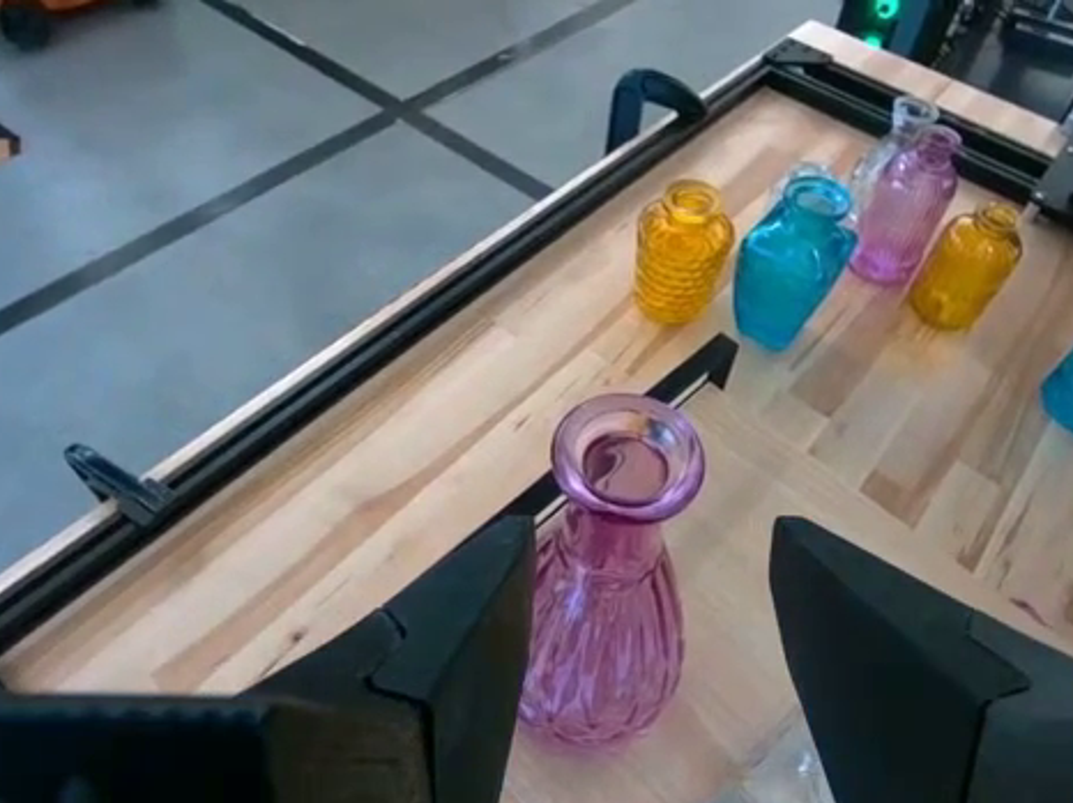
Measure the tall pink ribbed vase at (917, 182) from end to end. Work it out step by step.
Actual size ≈ 13.2 cm
Endpoints: (869, 280), (945, 128)
Size in pixels = √((945 - 869)² + (280 - 128)²) = 170 px
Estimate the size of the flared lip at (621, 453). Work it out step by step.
Actual size ≈ 3.5 cm
Endpoints: (555, 434), (702, 478)
Size in pixels = √((702 - 555)² + (478 - 434)²) = 153 px
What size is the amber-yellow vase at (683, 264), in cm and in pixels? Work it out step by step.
Actual size ≈ 10.8 cm
Endpoints: (679, 322), (690, 180)
Size in pixels = √((690 - 679)² + (322 - 180)²) = 142 px
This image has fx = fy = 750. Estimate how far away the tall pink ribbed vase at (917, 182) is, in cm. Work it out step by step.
Depth = focal length · actual size / size in pixels = 750 · 13.2 / 170 = 58.2 cm
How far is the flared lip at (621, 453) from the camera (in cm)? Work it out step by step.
Depth = focal length · actual size / size in pixels = 750 · 3.5 / 153 = 17.2 cm
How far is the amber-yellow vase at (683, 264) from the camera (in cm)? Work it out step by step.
Depth = focal length · actual size / size in pixels = 750 · 10.8 / 142 = 57.0 cm
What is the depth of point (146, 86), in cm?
222.2
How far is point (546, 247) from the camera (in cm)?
64.1
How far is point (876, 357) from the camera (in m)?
0.599
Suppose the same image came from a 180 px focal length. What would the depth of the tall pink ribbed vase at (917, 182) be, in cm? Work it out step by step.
Depth = focal length · actual size / size in pixels = 180 · 13.2 / 170 = 14.0 cm
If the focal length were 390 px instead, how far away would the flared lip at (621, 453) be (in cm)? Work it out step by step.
Depth = focal length · actual size / size in pixels = 390 · 3.5 / 153 = 8.9 cm
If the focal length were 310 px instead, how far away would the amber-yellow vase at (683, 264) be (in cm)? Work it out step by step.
Depth = focal length · actual size / size in pixels = 310 · 10.8 / 142 = 23.6 cm
